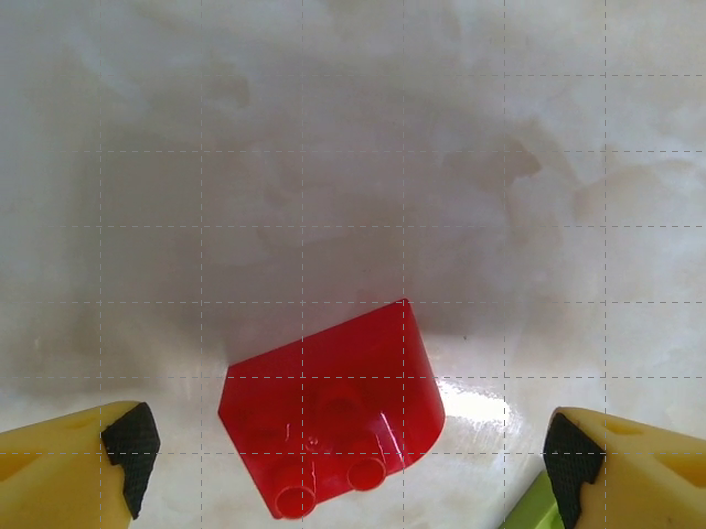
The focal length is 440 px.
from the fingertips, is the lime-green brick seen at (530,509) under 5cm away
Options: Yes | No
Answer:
No
